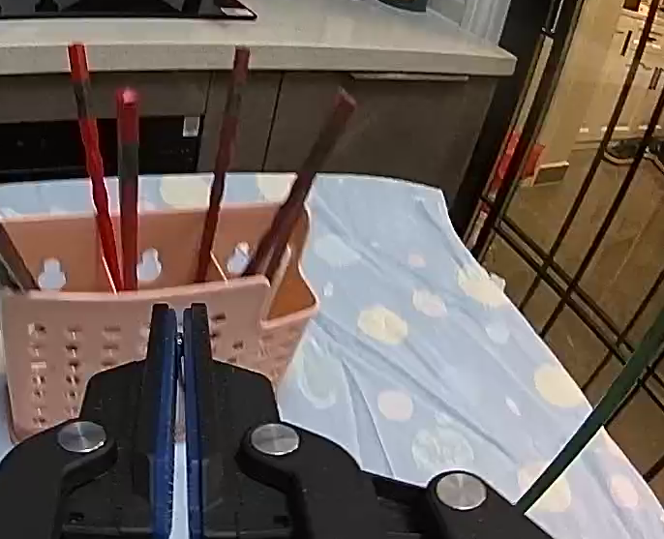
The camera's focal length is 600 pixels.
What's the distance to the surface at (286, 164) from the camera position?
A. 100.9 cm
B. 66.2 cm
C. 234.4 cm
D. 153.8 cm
A
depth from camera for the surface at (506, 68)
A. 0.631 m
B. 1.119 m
B
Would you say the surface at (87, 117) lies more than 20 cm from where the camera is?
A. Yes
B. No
A
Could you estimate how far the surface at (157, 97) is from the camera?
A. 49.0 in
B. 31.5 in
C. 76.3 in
B
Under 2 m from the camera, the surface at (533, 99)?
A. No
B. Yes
B
